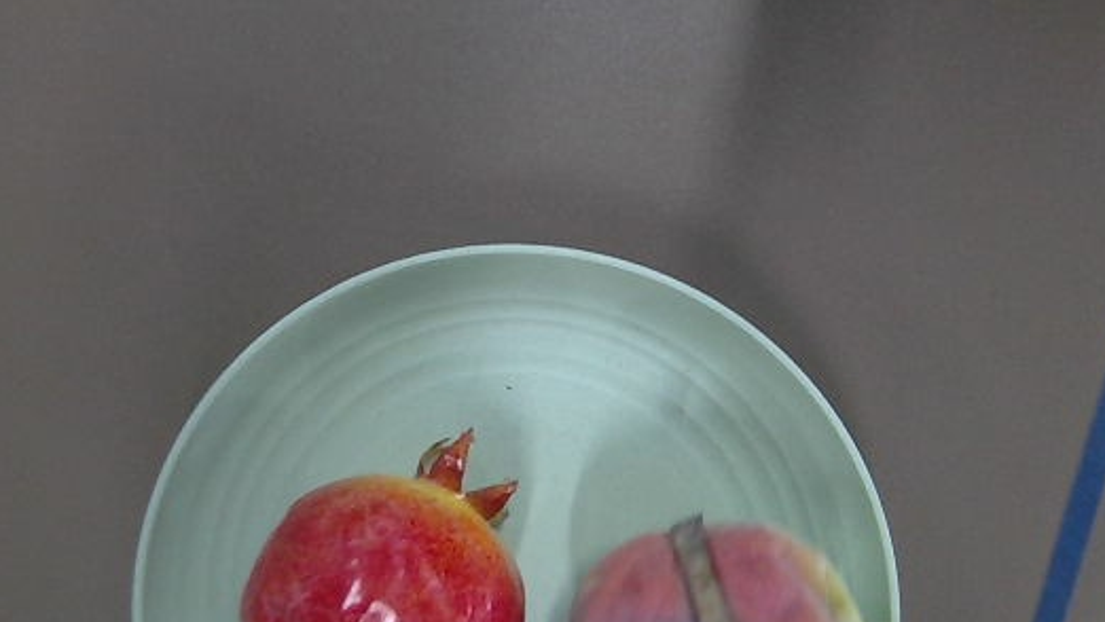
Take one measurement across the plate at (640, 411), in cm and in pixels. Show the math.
True size ≈ 22.4 cm
Opposite edges: (140, 545), (890, 545)
Size in the image = 890 − 140 = 750 px
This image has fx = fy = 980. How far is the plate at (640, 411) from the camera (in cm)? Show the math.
Depth = focal length × true size / size in the image = 980 × 22.4 / 750 = 29.3 cm
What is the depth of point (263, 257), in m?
0.318
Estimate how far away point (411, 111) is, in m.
0.314
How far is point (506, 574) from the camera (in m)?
0.264
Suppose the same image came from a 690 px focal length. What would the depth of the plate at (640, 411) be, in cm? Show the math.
Depth = focal length × true size / size in the image = 690 × 22.4 / 750 = 20.6 cm
